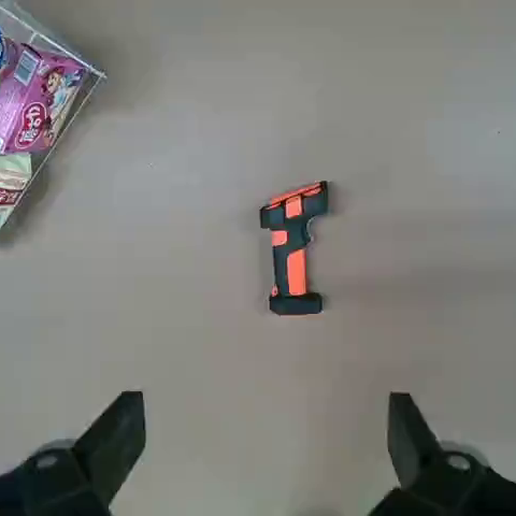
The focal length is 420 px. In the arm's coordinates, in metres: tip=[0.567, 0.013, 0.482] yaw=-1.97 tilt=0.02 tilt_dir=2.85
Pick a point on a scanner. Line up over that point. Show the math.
Scanner: at (291, 247)
Going straight down, the gripper lands at: (289, 253)
Error right in the picture ~ 0.003 m
Error up in the picture ~ 0.008 m
Picture right, in the arm's axes = (cos(yaw), sin(yaw)) = (cos(-1.97), sin(-1.97)) = (-0.389, -0.921)
Picture up, in the arm's axes = (-sin(yaw), cos(yaw)) = (0.921, -0.389)
Move = error right * picture right + error up * picture up = 0.003 * (-0.389, -0.921) + 0.008 * (0.921, -0.389) = (0.006, -0.006) m
Target = tip + move = (0.567, 0.013) + (0.006, -0.006) = (0.573, 0.007) m
Distance to move = sqrt(0.006**2 + (-0.006)**2) = 0.008 m
Already lined up (within 0.02 m)? 0.008 < 0.02, so yes
